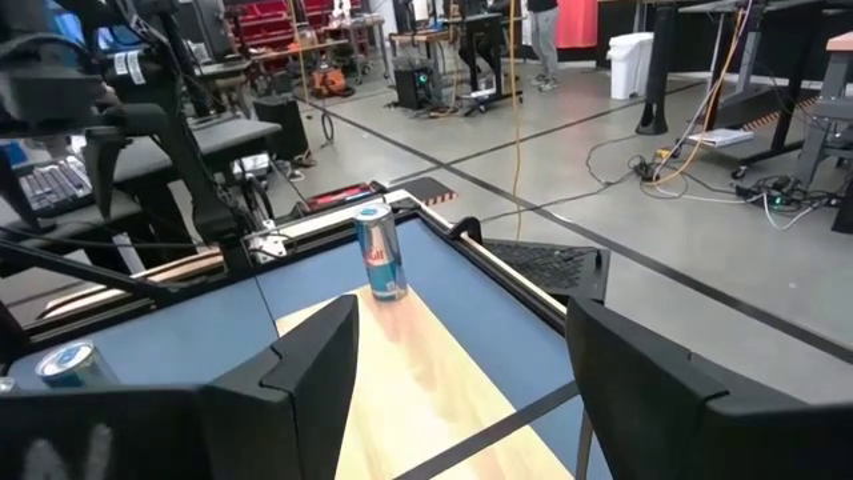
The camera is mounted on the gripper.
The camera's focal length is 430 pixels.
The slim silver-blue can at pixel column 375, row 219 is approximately 5.1 cm in width.
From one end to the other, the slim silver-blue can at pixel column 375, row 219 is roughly 13.9 cm.
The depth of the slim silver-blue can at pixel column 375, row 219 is 56.3 cm.
